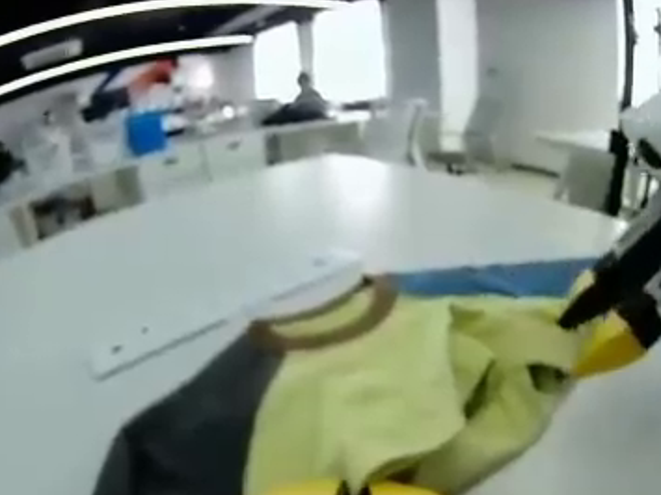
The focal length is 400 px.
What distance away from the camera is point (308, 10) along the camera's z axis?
5434mm

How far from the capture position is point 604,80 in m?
3.321

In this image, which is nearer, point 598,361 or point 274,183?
point 598,361

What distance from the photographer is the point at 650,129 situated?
0.149 metres

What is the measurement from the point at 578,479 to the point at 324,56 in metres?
6.130

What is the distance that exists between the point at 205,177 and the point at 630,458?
227.0cm

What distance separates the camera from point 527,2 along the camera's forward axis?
3657mm

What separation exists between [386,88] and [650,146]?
4.828 m

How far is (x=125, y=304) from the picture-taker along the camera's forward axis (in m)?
0.382

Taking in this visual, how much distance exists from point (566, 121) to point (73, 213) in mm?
5525

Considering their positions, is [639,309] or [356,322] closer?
[639,309]

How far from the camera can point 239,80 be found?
19.539 ft

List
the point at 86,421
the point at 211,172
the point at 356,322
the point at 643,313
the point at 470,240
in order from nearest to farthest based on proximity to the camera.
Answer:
the point at 643,313 < the point at 86,421 < the point at 356,322 < the point at 470,240 < the point at 211,172

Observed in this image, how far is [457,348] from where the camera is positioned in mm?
219

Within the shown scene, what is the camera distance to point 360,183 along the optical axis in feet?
2.537

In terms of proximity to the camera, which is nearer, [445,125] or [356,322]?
[356,322]

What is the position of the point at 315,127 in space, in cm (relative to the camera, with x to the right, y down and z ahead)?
(-11.0, -86.1, 274.1)

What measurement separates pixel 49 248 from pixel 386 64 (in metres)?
4.615

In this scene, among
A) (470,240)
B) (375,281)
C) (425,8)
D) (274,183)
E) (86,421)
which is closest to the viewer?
(86,421)

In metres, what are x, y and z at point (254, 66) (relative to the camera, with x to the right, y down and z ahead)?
(-1.295, -3.120, 6.162)

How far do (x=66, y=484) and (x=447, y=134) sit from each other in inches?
161.01

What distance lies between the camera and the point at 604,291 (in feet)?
0.701

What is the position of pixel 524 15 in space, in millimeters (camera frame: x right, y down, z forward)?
(2214, -2906, 3755)
